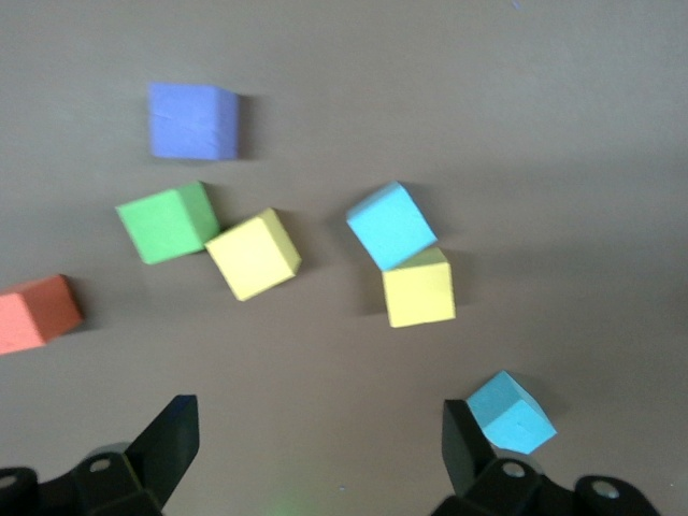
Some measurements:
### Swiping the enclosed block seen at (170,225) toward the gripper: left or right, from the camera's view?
Right

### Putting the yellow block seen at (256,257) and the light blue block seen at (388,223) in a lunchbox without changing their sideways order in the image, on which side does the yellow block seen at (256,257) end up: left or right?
Left

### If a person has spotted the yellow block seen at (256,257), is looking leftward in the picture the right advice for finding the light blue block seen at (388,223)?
No

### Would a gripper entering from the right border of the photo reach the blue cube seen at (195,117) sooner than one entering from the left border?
No

